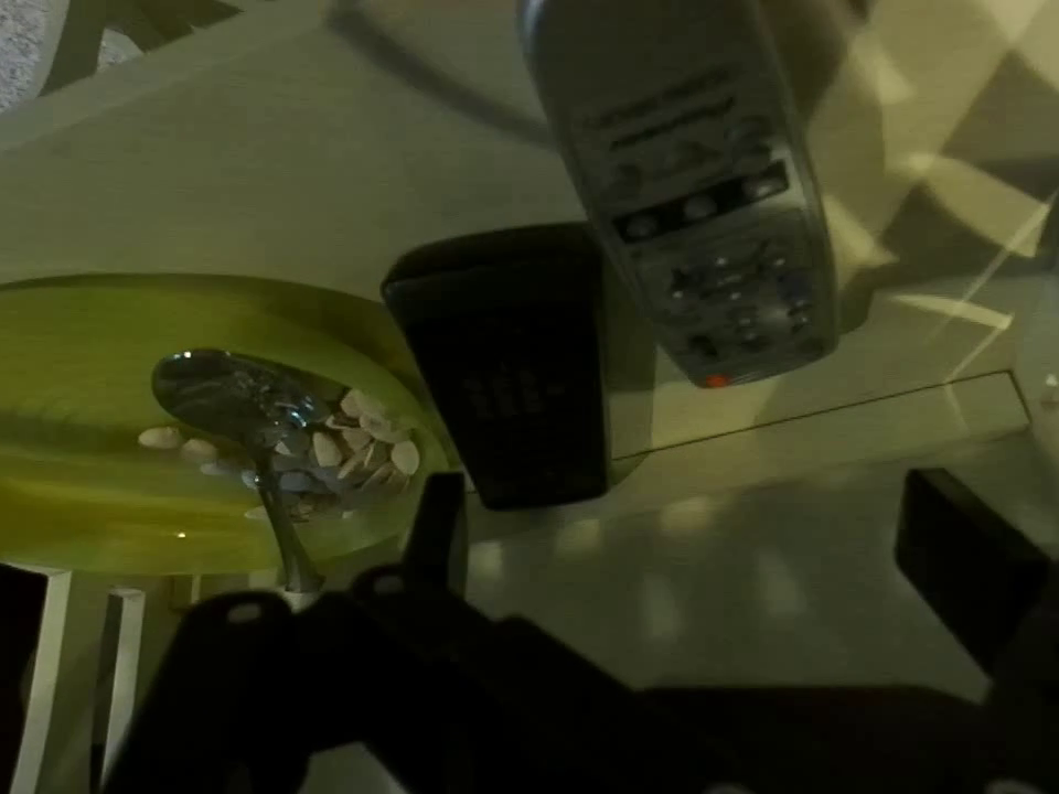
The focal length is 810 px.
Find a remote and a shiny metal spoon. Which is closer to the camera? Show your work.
Remote: pixel (659, 78), depth: about 12.6 cm
Shiny metal spoon: pixel (237, 395), depth: about 23.1 cm
Depths: 12.6 < 23.1
Closer to the camera: remote
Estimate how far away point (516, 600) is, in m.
0.339
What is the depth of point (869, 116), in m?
0.177
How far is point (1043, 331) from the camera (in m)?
0.255
